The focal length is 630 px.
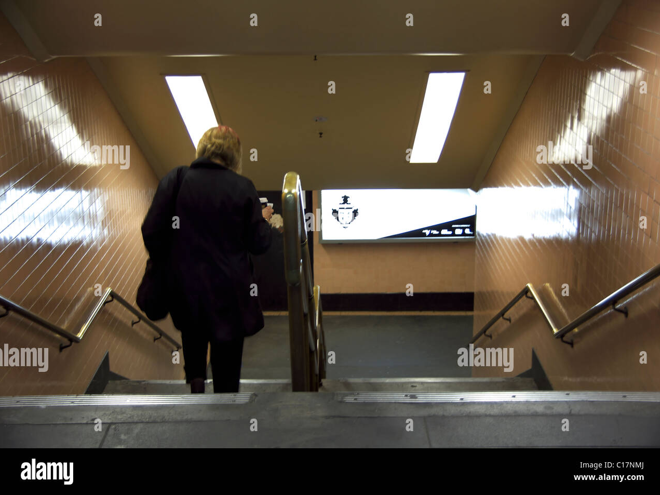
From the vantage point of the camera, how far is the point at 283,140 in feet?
19.1

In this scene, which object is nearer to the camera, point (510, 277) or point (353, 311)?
point (510, 277)

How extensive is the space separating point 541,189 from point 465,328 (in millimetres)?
4901

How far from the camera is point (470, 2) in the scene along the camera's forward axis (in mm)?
3618

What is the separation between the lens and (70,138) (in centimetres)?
422

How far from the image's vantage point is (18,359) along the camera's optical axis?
3289mm

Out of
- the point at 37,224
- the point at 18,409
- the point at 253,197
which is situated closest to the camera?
the point at 18,409

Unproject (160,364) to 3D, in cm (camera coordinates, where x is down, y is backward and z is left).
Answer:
(117, -624, 168)

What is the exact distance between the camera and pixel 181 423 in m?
2.04

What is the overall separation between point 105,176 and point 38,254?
1442mm

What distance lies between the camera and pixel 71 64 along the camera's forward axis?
427 centimetres

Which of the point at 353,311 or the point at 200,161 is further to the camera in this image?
the point at 353,311

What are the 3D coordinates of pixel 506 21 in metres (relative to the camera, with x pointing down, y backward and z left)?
(-1.35, -3.75, -1.06)

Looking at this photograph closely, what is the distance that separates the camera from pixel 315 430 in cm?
198

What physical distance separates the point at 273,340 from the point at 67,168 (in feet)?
17.8

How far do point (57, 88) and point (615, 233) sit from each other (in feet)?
11.4

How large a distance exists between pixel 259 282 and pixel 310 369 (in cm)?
688

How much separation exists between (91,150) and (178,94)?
95 centimetres

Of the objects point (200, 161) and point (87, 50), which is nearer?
point (200, 161)

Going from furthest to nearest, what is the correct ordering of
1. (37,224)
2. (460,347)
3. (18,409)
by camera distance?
1. (460,347)
2. (37,224)
3. (18,409)

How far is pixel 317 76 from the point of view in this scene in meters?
4.81

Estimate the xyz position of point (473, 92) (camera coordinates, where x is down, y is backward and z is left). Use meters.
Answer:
(-1.26, -5.12, -1.17)

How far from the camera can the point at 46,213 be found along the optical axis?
376 centimetres
